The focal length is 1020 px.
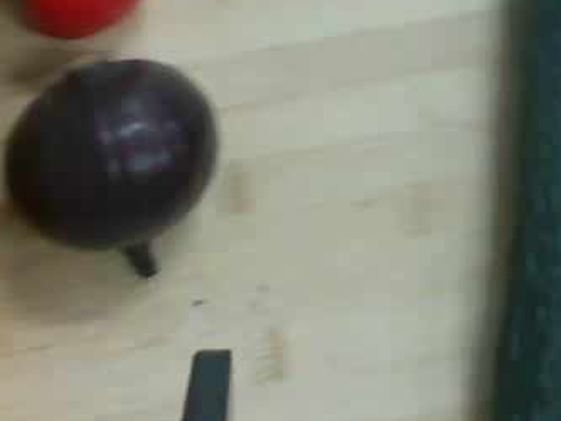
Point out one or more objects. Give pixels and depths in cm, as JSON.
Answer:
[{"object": "onion", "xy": [110, 152], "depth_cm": 36.2}]

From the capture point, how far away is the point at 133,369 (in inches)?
16.22

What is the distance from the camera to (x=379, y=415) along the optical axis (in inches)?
16.13

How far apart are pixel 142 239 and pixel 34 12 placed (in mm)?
103

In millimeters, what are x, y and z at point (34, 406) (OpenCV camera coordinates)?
(-98, 78, 408)

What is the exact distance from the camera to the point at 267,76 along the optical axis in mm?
438

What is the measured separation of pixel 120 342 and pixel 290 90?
12.9cm

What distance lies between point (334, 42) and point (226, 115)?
57 millimetres

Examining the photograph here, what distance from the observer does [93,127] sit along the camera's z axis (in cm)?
36.2

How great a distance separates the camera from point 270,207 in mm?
427

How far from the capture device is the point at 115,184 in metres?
0.363

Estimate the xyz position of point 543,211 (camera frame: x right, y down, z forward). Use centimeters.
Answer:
(10.3, 0.0, 40.2)

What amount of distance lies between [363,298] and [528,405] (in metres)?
0.077

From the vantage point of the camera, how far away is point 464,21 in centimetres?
44.7

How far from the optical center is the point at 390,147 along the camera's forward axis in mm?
434
